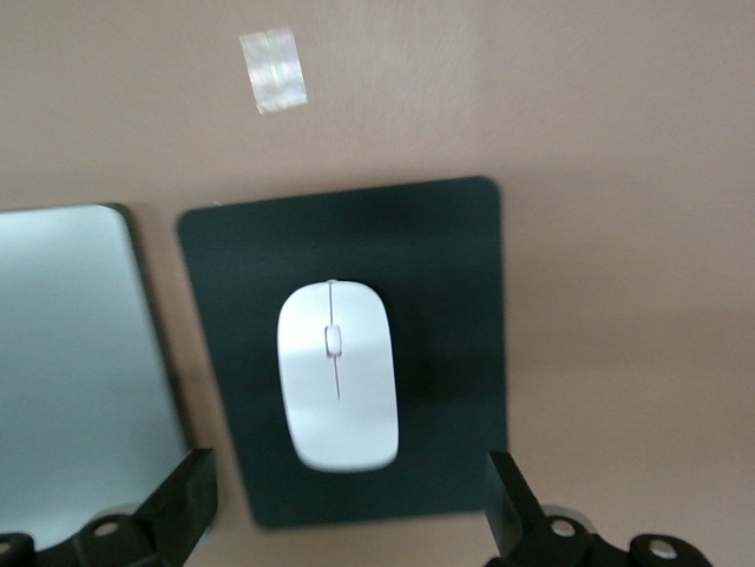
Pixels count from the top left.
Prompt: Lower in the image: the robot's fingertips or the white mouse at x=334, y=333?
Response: the robot's fingertips

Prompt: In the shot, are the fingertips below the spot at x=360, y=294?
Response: yep

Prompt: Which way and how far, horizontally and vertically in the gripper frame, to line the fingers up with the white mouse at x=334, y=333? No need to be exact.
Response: 1 centimetre to the left, 3 centimetres up

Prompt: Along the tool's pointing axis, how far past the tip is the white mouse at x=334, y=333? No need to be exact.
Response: 8 centimetres

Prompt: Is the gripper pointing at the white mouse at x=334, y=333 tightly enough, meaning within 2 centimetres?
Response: nope

